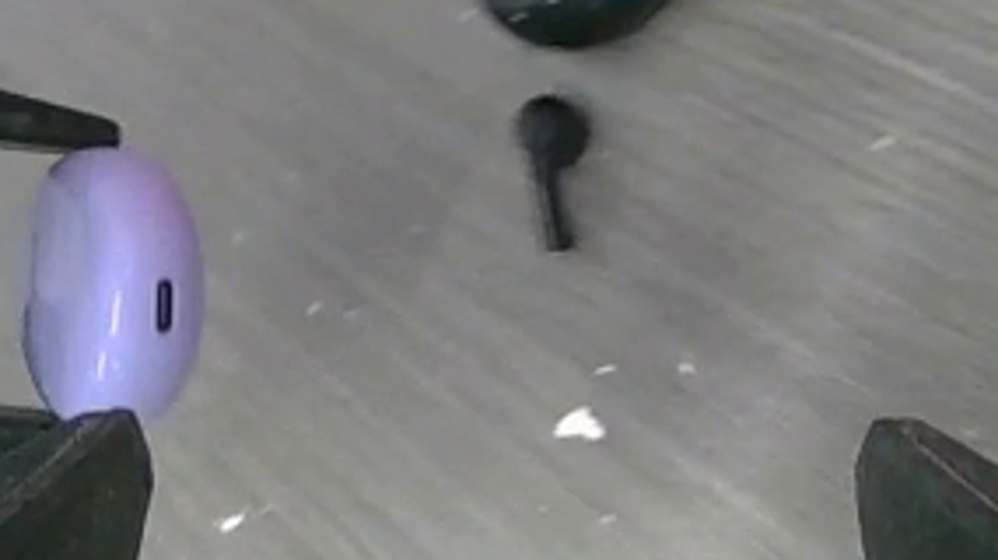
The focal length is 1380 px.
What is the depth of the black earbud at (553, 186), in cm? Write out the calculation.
Actual size ≈ 3.1 cm
Edge pixels: (553, 96), (553, 250)
Size in the image = 250 - 96 = 154 px
Depth = focal length * actual size / size in the image = 1380 * 3.1 / 154 = 27.8 cm
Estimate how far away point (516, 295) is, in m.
0.290
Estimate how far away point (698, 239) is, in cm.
26.4
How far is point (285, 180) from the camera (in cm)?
34.0
